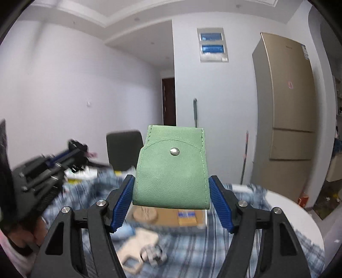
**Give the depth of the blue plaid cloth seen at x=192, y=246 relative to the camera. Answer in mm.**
266

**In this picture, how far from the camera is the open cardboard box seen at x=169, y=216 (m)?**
0.39

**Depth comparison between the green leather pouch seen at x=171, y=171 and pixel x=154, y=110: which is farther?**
pixel x=154, y=110

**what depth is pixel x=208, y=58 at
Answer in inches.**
48

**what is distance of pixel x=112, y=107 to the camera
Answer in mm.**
2152

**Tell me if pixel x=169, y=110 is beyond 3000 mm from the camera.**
yep

